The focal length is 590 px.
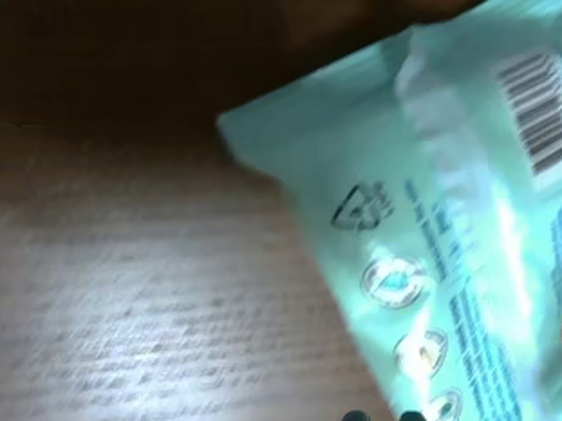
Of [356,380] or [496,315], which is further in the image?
[356,380]

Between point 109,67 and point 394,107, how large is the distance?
0.181 ft

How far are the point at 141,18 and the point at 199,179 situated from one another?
33 mm

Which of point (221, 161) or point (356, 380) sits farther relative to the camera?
point (356, 380)

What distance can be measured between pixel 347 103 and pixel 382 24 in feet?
0.074

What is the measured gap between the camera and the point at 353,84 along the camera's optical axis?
0.120 metres

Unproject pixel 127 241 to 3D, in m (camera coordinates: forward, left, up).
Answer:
(0.130, 0.032, -0.007)

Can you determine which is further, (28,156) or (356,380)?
(356,380)

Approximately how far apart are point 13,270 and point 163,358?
3.7 cm

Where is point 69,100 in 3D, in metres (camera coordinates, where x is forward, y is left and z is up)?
(0.120, 0.039, 0.021)

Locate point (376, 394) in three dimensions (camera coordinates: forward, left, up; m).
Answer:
(0.157, -0.026, -0.051)

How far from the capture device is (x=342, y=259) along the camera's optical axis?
4.71 inches

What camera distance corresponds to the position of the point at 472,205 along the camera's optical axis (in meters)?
0.117

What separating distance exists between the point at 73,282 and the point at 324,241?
0.054 meters

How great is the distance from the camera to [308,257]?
0.140 metres

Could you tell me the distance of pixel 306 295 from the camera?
143 millimetres

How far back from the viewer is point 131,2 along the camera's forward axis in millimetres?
117

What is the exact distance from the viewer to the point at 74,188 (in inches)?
4.92

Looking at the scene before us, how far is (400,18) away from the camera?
12.7 centimetres

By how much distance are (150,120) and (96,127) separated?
0.033 feet

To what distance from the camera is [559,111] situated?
0.118 meters
